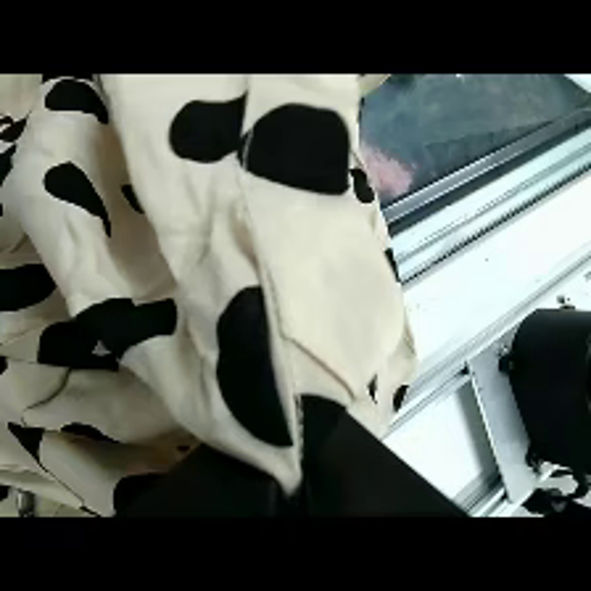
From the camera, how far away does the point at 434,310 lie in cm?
52.0

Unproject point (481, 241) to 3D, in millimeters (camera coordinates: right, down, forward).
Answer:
(179, -56, 549)

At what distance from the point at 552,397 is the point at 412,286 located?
6.04 inches

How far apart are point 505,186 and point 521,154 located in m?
0.04

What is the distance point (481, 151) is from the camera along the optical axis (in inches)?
21.50

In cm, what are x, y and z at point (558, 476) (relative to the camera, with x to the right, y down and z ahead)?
(27.3, 16.5, 61.2)

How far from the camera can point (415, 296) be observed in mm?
509

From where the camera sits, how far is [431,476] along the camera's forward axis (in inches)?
20.58

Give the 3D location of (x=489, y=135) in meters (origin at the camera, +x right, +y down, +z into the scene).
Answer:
(0.186, -0.148, 0.550)

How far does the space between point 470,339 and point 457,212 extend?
0.356 feet

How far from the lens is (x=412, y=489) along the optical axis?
4.48 inches

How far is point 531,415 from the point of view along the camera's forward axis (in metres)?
0.56

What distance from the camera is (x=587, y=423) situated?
50.6 centimetres

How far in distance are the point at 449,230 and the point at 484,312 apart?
3.17 inches

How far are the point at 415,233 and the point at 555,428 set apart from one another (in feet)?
0.68

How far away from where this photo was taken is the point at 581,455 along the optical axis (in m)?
0.53

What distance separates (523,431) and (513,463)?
0.03 metres

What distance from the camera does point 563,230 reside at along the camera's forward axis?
0.61m
